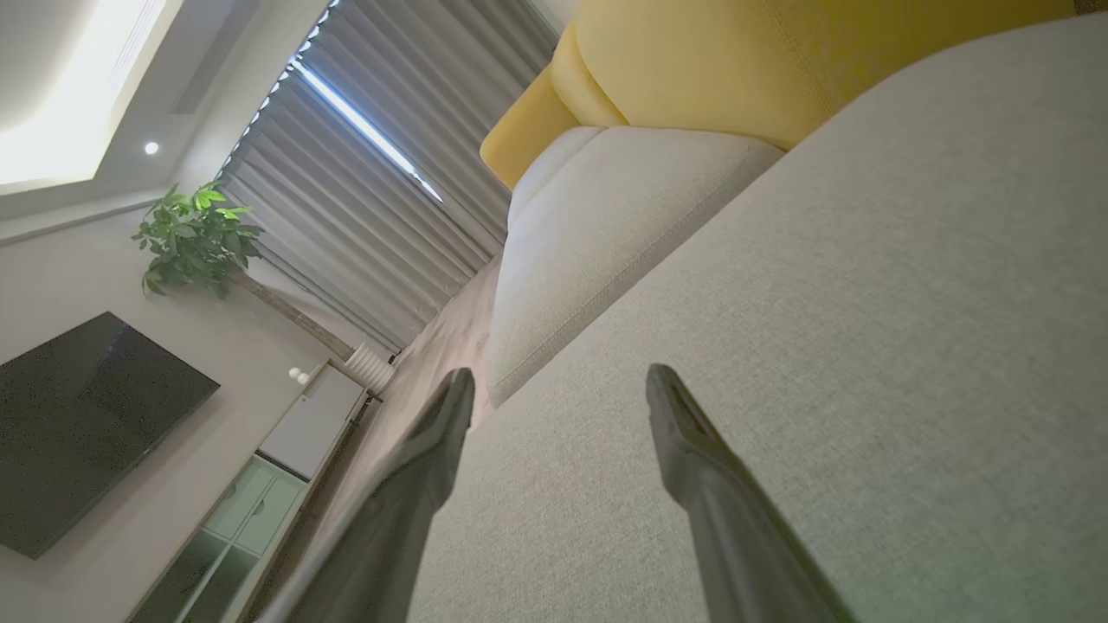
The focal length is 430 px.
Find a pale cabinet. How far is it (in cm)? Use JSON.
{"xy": [286, 450], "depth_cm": 226.8}
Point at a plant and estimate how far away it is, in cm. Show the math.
Position in the image: (196, 234)
Opposite edges: (136, 234), (257, 241)
Size in pixels = sqrt((257 - 136)^2 + (241 - 234)^2) = 121 px
Actual size ≈ 74.8 cm
Depth = focal length * actual size / size in pixels = 430 * 74.8 / 121 = 265.8 cm
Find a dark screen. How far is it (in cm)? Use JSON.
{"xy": [79, 423], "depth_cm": 183.5}
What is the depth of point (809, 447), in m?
0.181
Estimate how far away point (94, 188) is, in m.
2.659
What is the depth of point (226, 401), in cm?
254.5
